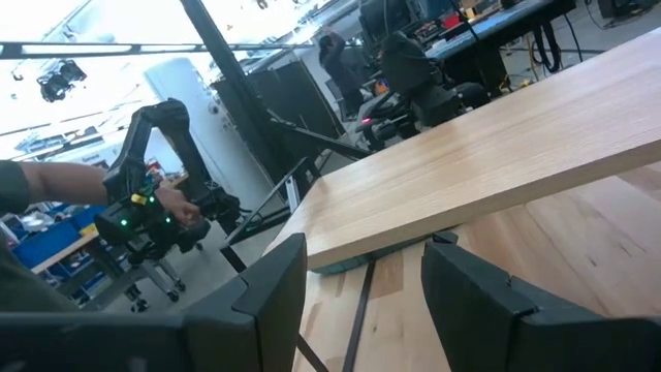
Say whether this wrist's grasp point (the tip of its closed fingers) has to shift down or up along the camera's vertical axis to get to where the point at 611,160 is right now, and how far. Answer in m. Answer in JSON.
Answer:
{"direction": "up", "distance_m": 0.034}

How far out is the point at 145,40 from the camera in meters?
3.270

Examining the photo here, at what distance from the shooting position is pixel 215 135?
11.552 feet

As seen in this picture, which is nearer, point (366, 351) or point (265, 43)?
point (366, 351)

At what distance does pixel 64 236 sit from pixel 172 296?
985 mm

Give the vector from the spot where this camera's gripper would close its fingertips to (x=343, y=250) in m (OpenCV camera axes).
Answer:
(-0.001, 0.030, 0.146)

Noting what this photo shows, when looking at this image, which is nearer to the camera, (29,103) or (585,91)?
(585,91)

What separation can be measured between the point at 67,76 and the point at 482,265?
4.307 m

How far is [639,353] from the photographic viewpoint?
0.123 ft

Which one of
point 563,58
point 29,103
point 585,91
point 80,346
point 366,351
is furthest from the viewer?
point 29,103

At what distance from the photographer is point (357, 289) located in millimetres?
441

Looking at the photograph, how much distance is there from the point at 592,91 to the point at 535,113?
0.137 feet

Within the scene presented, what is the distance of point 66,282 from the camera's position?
275.9 centimetres

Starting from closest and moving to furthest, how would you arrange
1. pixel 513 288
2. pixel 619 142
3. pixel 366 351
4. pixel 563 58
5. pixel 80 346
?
pixel 80 346 < pixel 513 288 < pixel 619 142 < pixel 366 351 < pixel 563 58

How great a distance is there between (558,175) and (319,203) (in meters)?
0.230

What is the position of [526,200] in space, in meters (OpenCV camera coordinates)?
(0.123, 0.009, 0.210)

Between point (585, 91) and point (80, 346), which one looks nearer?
point (80, 346)

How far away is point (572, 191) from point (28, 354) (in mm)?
471

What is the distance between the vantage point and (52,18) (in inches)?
112.96

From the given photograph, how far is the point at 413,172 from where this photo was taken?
309 millimetres

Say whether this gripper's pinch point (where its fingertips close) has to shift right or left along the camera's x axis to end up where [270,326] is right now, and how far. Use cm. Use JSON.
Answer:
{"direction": "left", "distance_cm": 2.2}

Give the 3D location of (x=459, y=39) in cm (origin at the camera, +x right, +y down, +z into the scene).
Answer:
(45.1, -51.8, 117.3)

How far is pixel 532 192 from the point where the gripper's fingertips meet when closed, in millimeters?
151

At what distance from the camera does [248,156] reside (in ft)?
11.880

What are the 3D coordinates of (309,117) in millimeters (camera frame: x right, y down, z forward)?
(-271, -881, 4238)

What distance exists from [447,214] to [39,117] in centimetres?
438.9

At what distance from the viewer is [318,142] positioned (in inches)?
30.14
